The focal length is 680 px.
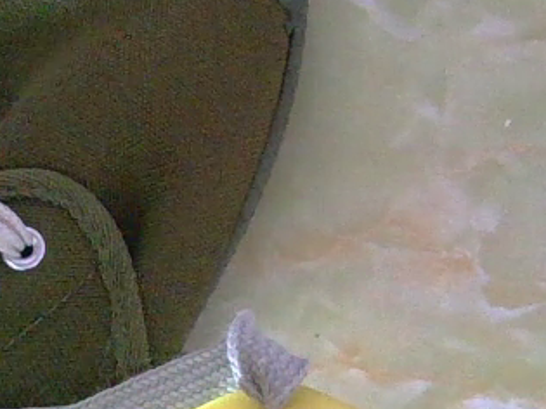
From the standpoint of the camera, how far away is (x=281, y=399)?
86mm

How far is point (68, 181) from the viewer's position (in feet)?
0.444

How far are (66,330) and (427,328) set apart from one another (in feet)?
0.297

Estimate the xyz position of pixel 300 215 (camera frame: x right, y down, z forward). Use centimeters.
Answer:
(0.7, 0.3, 18.0)

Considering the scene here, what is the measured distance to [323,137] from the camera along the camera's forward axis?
0.591 feet

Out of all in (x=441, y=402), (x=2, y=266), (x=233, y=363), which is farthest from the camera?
(x=441, y=402)

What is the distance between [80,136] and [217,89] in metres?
0.030

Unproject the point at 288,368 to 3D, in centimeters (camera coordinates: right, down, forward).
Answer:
(0.2, 2.1, 8.8)

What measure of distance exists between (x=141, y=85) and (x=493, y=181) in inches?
3.68

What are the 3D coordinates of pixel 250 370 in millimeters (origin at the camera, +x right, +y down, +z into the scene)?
(-3, 21, 87)

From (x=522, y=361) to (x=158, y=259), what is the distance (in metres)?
0.096

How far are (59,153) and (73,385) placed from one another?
0.046m

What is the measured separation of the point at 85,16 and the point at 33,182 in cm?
4.0

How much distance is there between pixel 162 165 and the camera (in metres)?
0.141

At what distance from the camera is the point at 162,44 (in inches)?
5.59

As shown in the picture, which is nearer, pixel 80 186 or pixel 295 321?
pixel 80 186

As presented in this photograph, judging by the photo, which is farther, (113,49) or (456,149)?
(456,149)

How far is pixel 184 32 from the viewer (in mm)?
143

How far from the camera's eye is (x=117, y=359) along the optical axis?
5.34 inches

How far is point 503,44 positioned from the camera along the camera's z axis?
17.7 cm

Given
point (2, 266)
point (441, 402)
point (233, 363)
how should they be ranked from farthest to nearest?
1. point (441, 402)
2. point (2, 266)
3. point (233, 363)

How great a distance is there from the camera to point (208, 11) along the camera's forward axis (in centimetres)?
14.3

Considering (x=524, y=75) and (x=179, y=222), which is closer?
(x=179, y=222)
